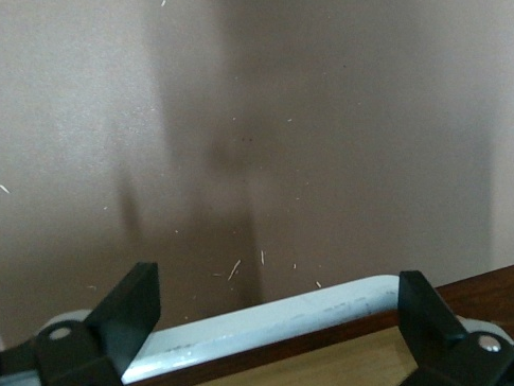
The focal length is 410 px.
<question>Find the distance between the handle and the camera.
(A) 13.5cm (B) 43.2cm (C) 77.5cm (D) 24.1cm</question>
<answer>A</answer>
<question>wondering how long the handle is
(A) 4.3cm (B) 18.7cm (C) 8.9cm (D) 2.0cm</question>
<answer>C</answer>
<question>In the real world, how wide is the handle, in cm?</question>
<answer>1.3cm</answer>
